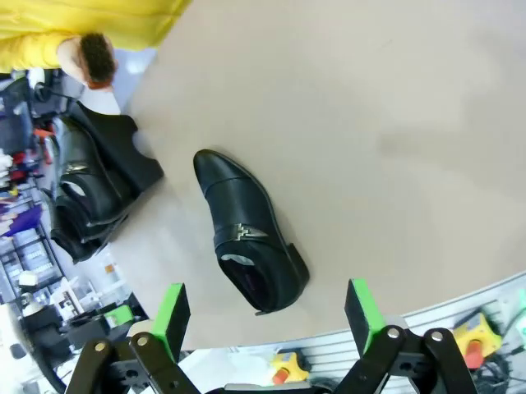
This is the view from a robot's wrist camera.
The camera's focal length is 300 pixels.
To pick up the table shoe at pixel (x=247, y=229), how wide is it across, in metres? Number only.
0.099
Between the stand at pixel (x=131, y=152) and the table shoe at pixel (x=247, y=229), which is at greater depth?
stand
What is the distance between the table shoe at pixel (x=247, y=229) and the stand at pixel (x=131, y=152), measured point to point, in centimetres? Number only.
30.9
